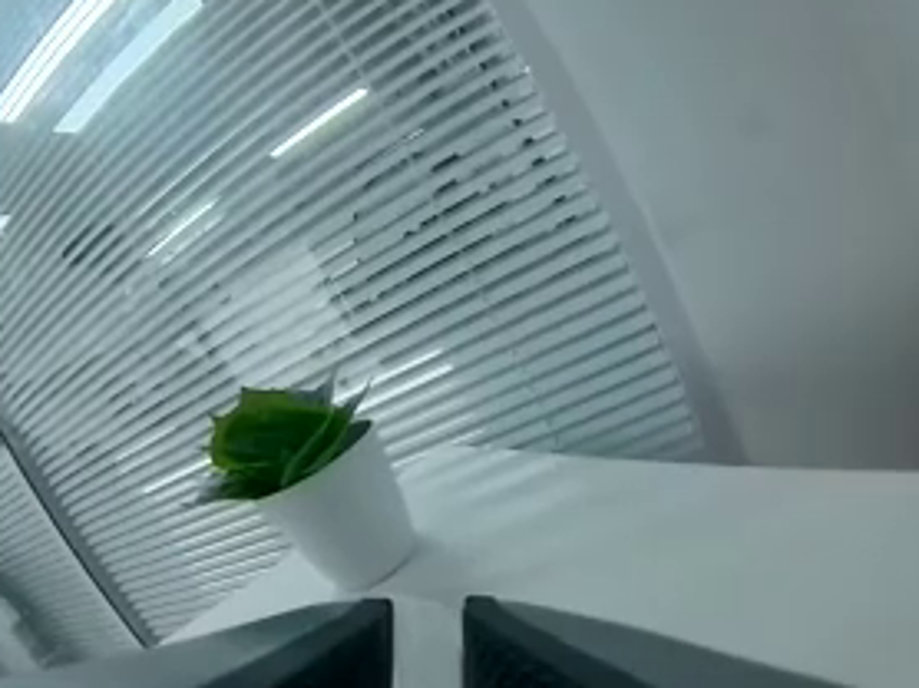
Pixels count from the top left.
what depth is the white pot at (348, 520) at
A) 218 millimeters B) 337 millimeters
B
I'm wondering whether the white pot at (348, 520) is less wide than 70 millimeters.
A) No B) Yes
A
